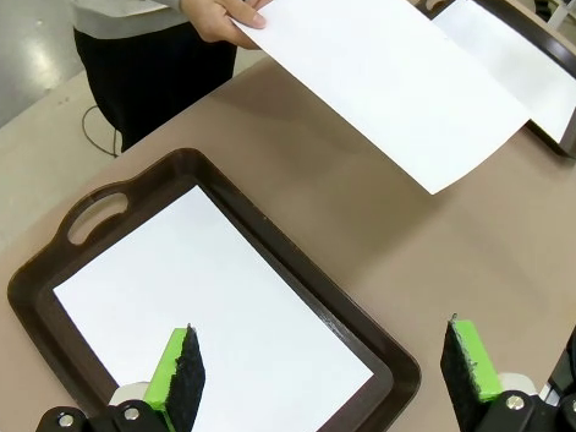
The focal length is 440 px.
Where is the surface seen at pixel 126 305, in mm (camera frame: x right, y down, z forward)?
(-176, 97, 454)

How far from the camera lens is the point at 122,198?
0.505 m

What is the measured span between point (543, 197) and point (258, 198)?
1.399 feet

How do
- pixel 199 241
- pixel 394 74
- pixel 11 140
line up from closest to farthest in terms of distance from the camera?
pixel 394 74 → pixel 199 241 → pixel 11 140

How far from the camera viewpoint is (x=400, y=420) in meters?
0.443

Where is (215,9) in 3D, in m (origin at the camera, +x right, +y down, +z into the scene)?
(-0.079, -0.219, 0.433)

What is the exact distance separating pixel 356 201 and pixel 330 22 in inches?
8.66

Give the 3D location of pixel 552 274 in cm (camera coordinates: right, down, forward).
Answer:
(36.9, 8.6, 54.1)

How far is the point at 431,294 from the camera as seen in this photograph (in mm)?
510

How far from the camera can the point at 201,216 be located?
0.510 m

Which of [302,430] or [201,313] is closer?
[302,430]

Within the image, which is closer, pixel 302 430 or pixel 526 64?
pixel 302 430

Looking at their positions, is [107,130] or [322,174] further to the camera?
[107,130]

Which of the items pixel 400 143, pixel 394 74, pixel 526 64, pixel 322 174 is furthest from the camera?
pixel 526 64

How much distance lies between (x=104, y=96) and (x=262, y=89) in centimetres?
34.2

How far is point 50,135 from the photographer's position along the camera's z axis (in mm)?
1528

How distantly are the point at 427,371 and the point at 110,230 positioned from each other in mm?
399

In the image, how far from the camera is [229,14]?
1.469 feet

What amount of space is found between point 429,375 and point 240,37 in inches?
17.09

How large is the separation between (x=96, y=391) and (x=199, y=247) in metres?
0.198

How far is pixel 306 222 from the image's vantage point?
1.736 feet

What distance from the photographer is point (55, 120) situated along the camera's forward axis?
155.6 centimetres

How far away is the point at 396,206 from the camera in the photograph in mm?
555
